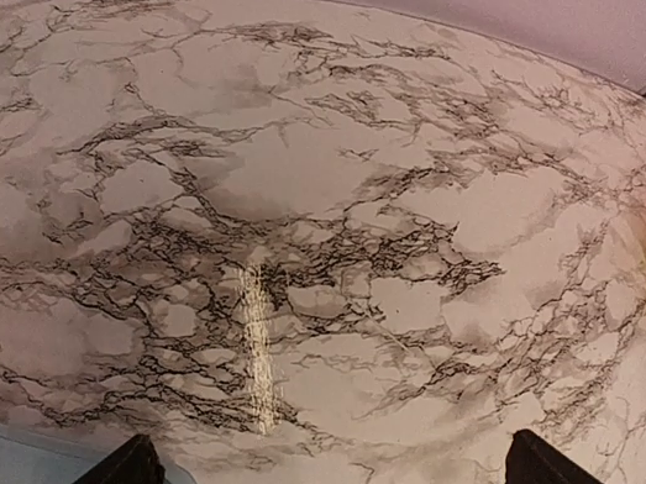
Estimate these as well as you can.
Q1. Please tell me the depth of the point at (494, 450) as seen from the camera. I need it in millimetres. Format: JSON
A1. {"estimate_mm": 261}

Q2. Please tell me the depth of the point at (603, 51) as seen from the camera. I need it in millimetres. Format: JSON
A2. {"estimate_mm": 532}

Q3. Please tell me the depth of the point at (161, 127) as seen from the camera. I need it in millimetres. Format: JSON
A3. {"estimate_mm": 290}

Q4. Please tell me the depth of the point at (387, 96) as seen from the camera. I need it in millimetres. Format: JSON
A4. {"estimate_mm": 368}

Q5. Please tell me the depth of the point at (250, 40) as seen from the camera. I need it in millimetres. Format: JSON
A5. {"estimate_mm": 351}

Q6. Please tell me the depth of the point at (311, 396) as seen from the camera. I need it in millimetres. Format: JSON
A6. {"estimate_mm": 245}

Q7. Depth reading at the point at (89, 231), in millimetres? Format: JSON
A7. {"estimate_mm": 246}

